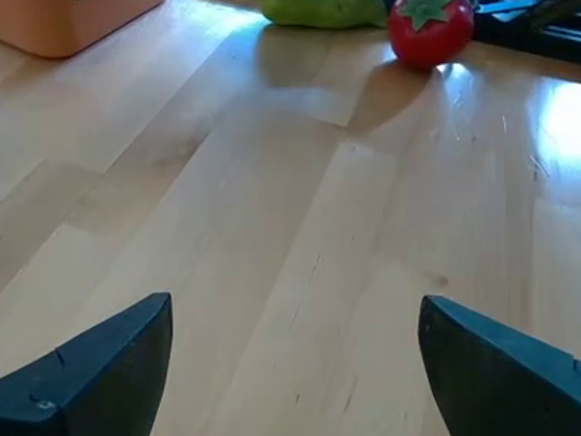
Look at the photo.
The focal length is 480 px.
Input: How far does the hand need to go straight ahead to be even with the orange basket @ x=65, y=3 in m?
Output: 0.332
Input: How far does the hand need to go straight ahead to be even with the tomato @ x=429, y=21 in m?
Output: 0.339
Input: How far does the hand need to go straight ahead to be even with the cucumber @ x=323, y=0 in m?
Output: 0.411
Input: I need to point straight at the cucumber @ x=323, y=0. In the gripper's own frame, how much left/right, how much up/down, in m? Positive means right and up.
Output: (0.063, 0.116)
